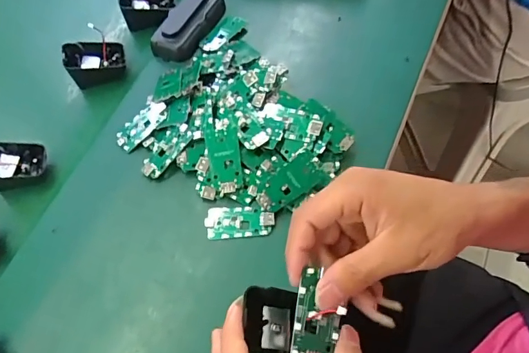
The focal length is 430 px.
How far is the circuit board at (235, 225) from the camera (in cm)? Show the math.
Endpoints: (204, 224), (275, 222)
Real size ≈ 6.7 cm
Size in pixels = √((275 - 204)² + (224 - 222)²) = 71 px
Depth = focal length · real size / size in pixels = 430 · 6.7 / 71 = 40.6 cm
